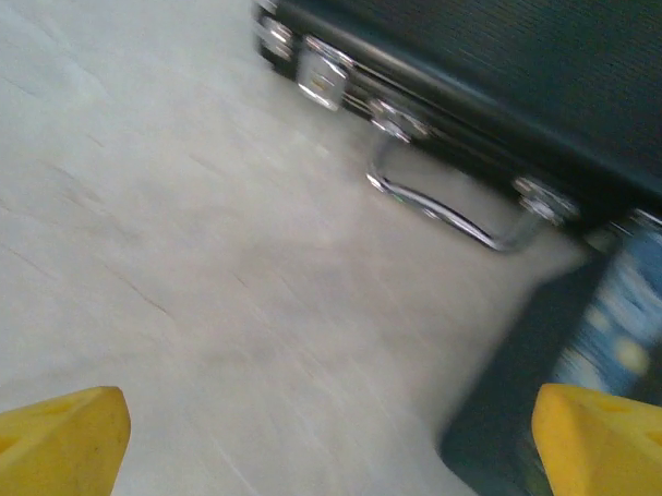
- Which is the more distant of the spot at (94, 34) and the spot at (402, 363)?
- The spot at (94, 34).
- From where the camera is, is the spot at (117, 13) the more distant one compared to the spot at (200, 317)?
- Yes.
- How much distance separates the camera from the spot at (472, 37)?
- About 0.225 m.
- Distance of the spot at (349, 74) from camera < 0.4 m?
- Yes.
